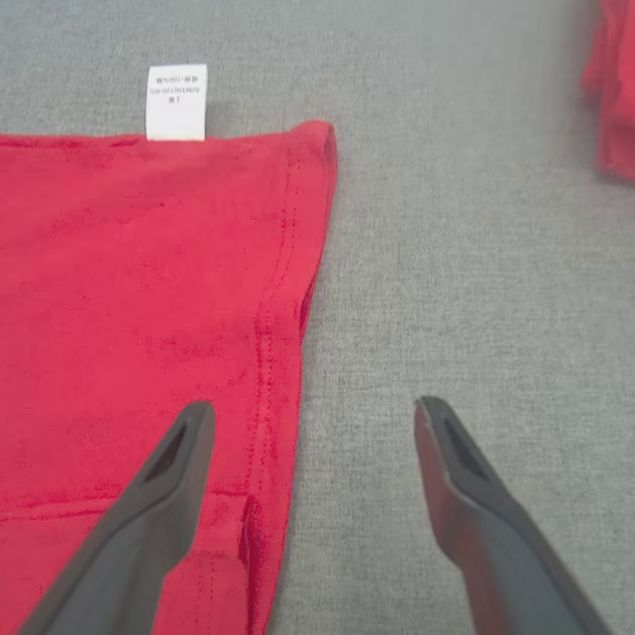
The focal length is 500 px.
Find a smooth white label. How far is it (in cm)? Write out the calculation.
Pixel: (179, 83)
Edge pixels: (177, 66), (177, 139)
Size in the image = 139 − 66 = 73 px
Real size ≈ 3.1 cm
Depth = focal length × real size ÷ size in the image = 500 × 3.1 ÷ 73 = 21.2 cm
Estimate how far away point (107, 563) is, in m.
0.067
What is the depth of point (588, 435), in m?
0.170
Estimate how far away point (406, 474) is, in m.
0.174
